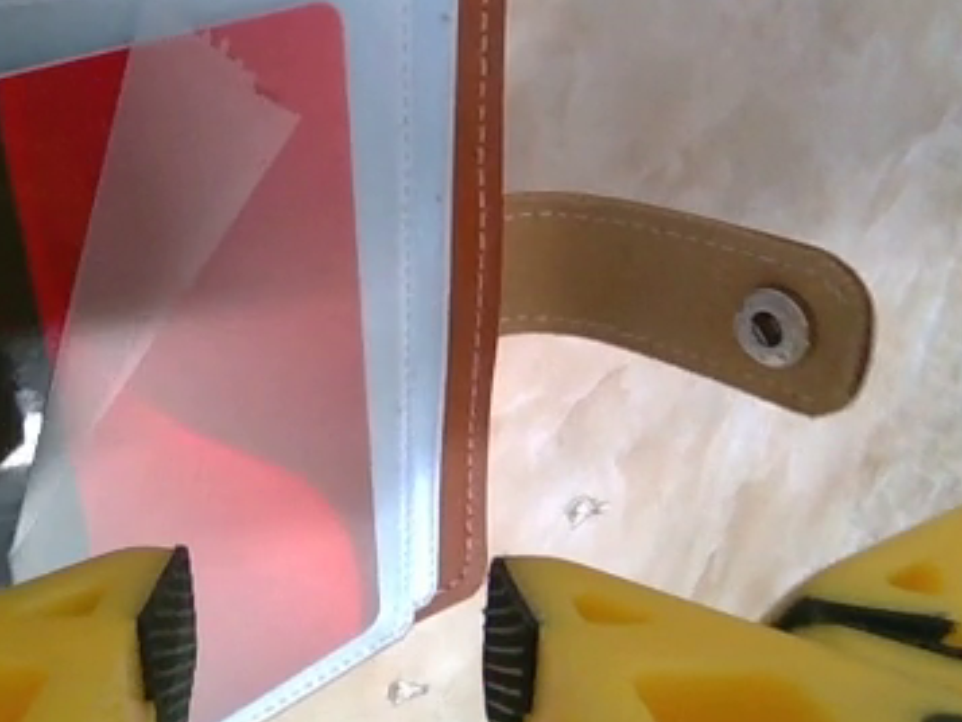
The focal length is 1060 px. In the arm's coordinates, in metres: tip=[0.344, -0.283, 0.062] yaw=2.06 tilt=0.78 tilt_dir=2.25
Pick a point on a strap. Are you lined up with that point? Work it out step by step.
Strap: at (685, 316)
Spot straight below the gripper: (157, 476)
Offset right in the image ≈ 0.064 m
Offset up in the image ≈ 0.008 m
Image right, in the arm's axes = (cos(yaw), sin(yaw)) = (cos(2.06), sin(2.06)) = (-0.470, 0.883)
Image up, in the arm's axes = (-sin(yaw), cos(yaw)) = (-0.883, -0.470)
Move = offset right × image right + offset up × image up = 0.064 × (-0.470, 0.883) + 0.008 × (-0.883, -0.470) = (-0.037, 0.053) m
New position = tip + move = (0.344, -0.283) + (-0.037, 0.053) = (0.307, -0.230) m
Distance to move = √((-0.037)² + 0.053²) = 0.065 m
Lined up (within 0.02 m)? 0.065 ≥ 0.02, so no
